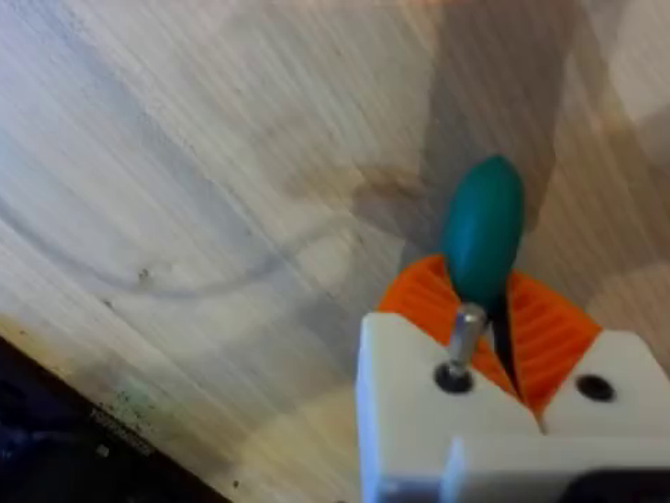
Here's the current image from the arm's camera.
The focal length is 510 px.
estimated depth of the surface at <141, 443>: 28.9 cm.
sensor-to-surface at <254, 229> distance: 21.5 cm.
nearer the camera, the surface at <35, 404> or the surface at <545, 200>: The surface at <545, 200>.
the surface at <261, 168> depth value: 20.0 cm.
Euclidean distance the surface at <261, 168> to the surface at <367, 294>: 7.4 cm.
